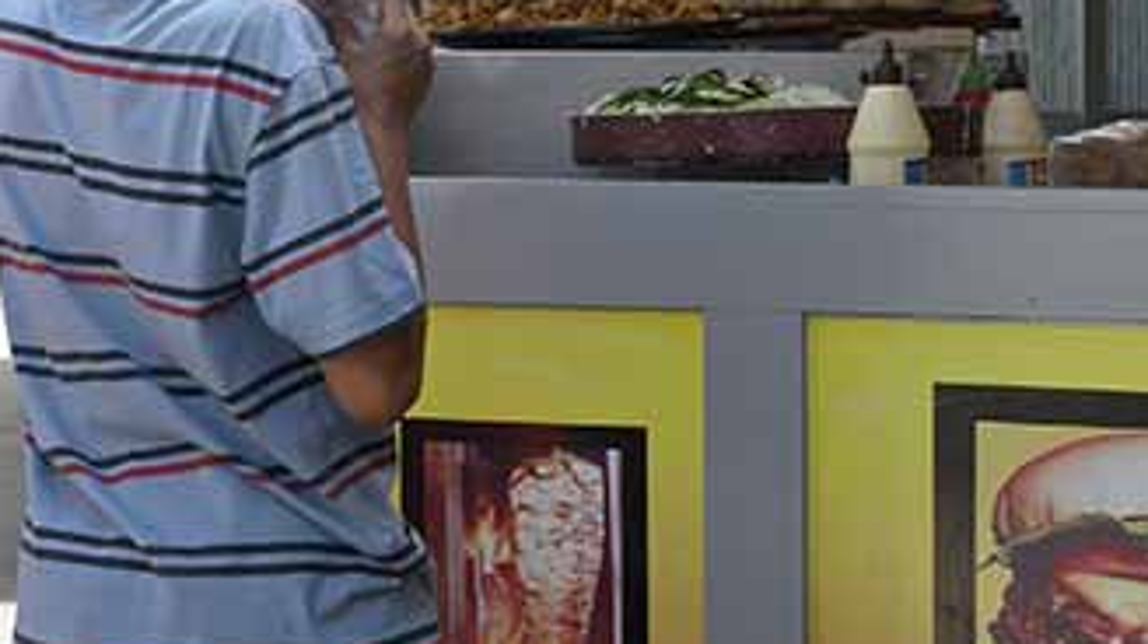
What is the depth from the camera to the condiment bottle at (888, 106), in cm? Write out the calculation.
Opposite edges: (887, 42), (886, 187)
Physical size parallel to the image plane ≈ 17.9 cm
Apparent size = √((887 − 886)² + (187 − 42)²) = 145 px
Focal length ≈ 2730 px
Distance from the camera = focal length × physical size ÷ apparent size = 2730 × 17.9 ÷ 145 = 337.0 cm
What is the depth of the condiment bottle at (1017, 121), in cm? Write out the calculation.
Opposite edges: (1013, 54), (1013, 186)
Physical size parallel to the image plane ≈ 17.0 cm
Apparent size = 186 − 54 = 132 px
Distance from the camera = focal length × physical size ÷ apparent size = 2730 × 17.0 ÷ 132 = 351.6 cm
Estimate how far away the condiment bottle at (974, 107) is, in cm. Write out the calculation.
Opposite edges: (981, 42), (961, 155)
Physical size parallel to the image plane ≈ 16.8 cm
Apparent size = √((981 − 961)² + (155 − 42)²) = 115 px
Distance from the camera = focal length × physical size ÷ apparent size = 2730 × 16.8 ÷ 115 = 398.8 cm
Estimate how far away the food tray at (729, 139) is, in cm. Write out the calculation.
Opposite edges: (571, 150), (846, 143)
Physical size parallel to the image plane ≈ 34.9 cm
Apparent size = √((846 − 571)² + (150 − 143)²) = 275 px
Distance from the camera = focal length × physical size ÷ apparent size = 2730 × 34.9 ÷ 275 = 346.5 cm
